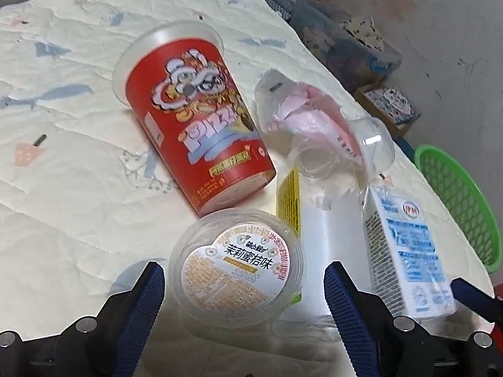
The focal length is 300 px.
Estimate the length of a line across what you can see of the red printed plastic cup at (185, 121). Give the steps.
True span ≈ 6.3 cm
Endpoints: (152, 141), (238, 90)
Span in the image = √((238 - 152)² + (141 - 90)²) = 100 px
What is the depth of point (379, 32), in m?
1.028
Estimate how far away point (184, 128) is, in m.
0.164
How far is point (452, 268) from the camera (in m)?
0.255
